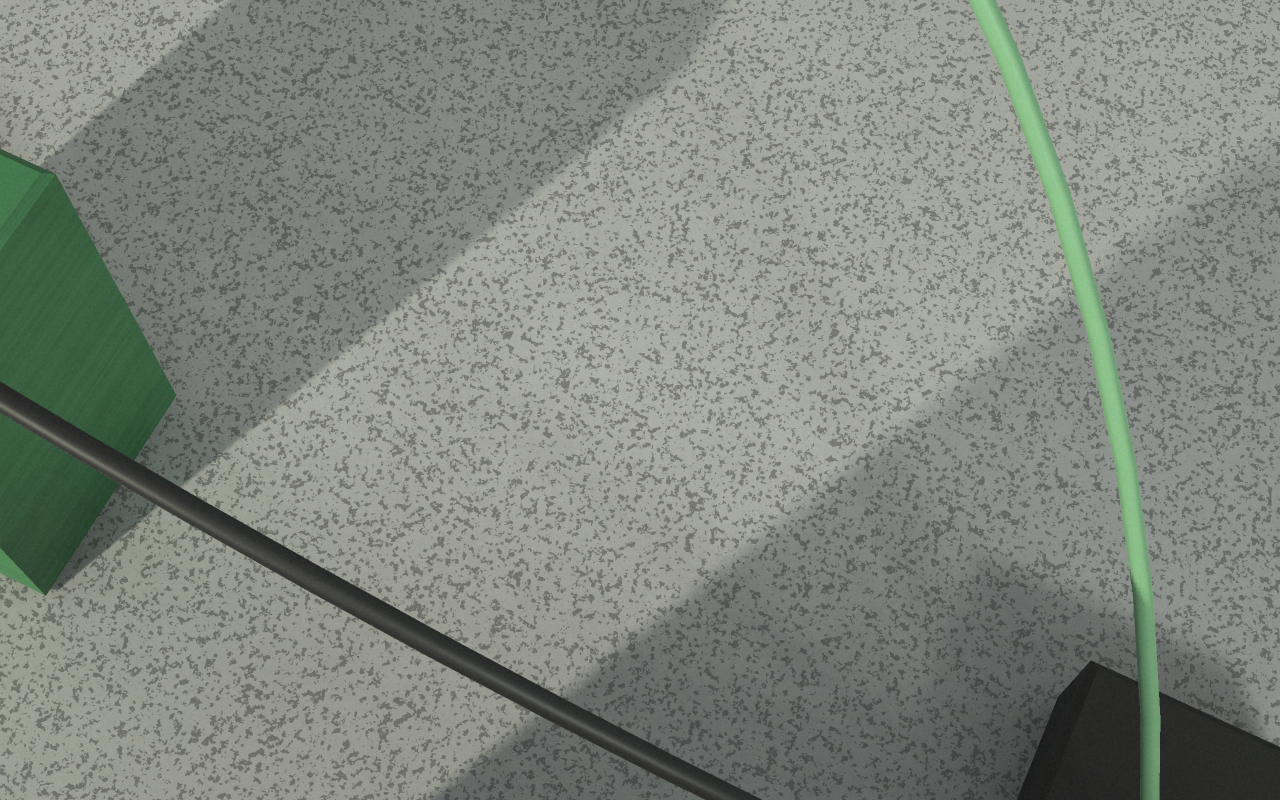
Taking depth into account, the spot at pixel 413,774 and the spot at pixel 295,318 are 5 inches apart.
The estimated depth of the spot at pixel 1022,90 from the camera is 12 inches.
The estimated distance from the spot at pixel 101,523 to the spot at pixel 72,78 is 6 inches.
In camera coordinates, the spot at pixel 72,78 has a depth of 22 inches.
